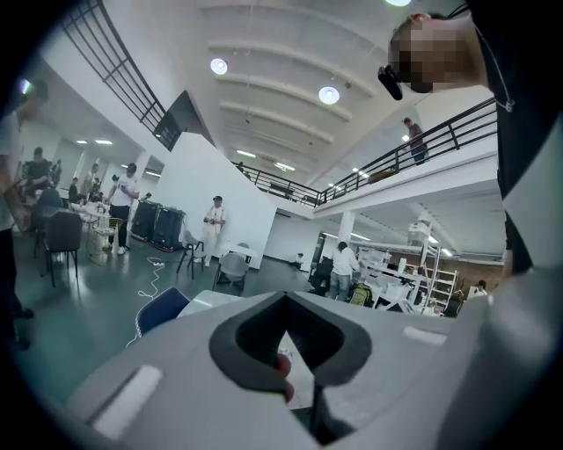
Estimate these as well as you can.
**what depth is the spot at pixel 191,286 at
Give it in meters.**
That's 1.773m.

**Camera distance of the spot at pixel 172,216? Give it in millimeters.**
That's 2638mm.

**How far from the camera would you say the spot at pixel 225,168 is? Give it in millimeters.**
The camera is 3518mm from the spot at pixel 225,168.

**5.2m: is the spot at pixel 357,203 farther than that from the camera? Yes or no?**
no

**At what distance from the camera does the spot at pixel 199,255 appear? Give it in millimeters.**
2179mm from the camera.

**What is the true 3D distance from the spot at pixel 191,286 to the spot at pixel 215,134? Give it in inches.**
It's about 262.1in.

